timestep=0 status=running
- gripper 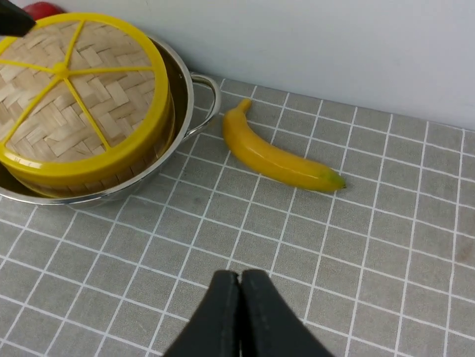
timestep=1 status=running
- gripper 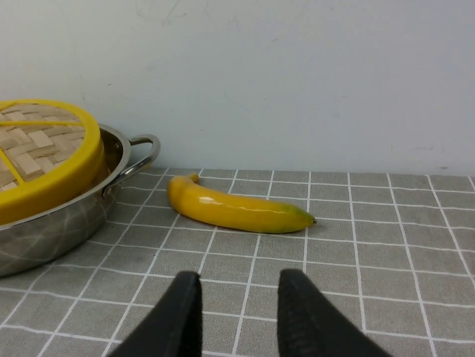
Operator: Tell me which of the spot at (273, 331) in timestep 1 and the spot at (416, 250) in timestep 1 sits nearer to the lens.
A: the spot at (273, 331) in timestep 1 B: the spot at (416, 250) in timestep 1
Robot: A
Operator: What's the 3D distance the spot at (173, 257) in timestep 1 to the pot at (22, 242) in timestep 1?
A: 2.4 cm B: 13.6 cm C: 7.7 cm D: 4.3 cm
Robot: B
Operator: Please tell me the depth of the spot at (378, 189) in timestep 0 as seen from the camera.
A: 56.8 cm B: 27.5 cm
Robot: A
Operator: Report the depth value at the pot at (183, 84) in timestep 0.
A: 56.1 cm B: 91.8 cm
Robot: A
